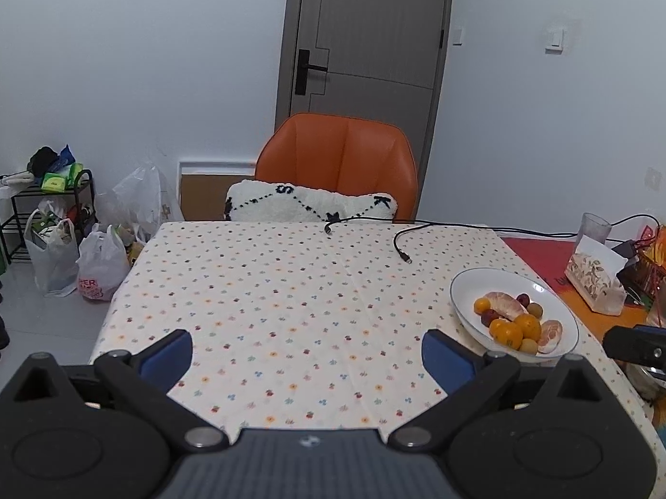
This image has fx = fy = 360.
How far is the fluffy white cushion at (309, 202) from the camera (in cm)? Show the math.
True span ≈ 47.8 cm
Opposite edges: (226, 200), (396, 205)
Span in the image = √((396 − 226)² + (205 − 200)²) = 170 px
Distance = focal length × true span / span in the image = 360 × 47.8 / 170 = 101.2 cm
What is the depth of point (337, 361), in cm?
38.1
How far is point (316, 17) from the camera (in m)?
1.506
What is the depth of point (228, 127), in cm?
171.9
